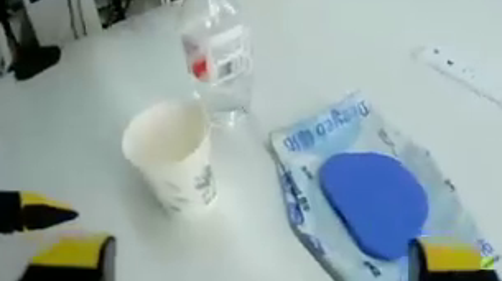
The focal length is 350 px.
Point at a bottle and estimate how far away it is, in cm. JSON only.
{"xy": [216, 36], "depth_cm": 29.6}
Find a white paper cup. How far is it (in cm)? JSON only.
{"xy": [168, 135], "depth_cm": 28.0}
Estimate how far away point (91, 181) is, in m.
0.315
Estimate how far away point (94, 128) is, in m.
0.383
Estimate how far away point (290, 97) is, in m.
0.394
